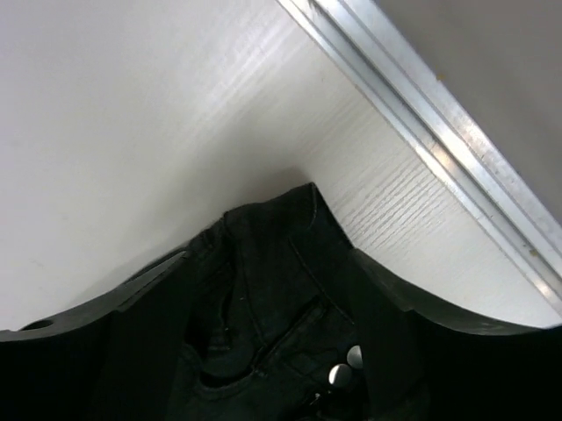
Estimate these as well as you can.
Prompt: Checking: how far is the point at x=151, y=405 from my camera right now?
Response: 10.2 centimetres.

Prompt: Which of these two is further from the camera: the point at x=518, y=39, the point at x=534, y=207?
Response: The point at x=534, y=207.

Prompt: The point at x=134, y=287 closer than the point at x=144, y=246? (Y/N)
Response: Y.

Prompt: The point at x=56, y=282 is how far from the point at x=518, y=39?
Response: 31.8 centimetres.

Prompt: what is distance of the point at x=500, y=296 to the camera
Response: 23.6 centimetres.

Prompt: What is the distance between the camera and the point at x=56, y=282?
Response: 23.5 centimetres.

